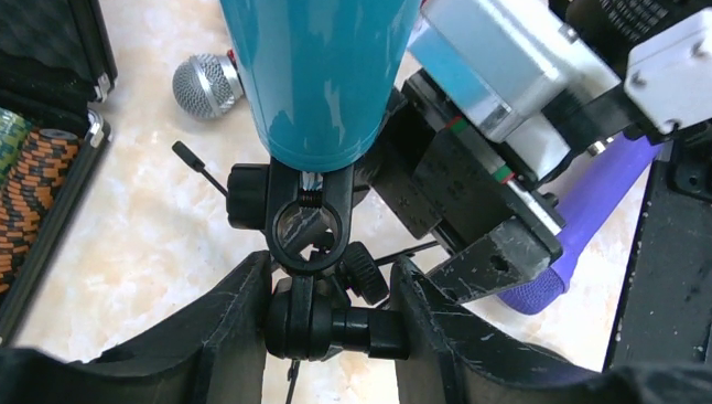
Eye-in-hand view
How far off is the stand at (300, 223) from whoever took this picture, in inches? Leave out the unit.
4.8
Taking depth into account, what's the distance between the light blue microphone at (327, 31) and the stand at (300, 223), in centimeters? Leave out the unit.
6.1
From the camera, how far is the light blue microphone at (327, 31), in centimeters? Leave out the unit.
7.2
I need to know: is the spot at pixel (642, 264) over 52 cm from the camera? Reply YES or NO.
NO
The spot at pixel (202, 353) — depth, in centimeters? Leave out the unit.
7.4
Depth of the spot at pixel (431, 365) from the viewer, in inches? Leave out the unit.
2.7
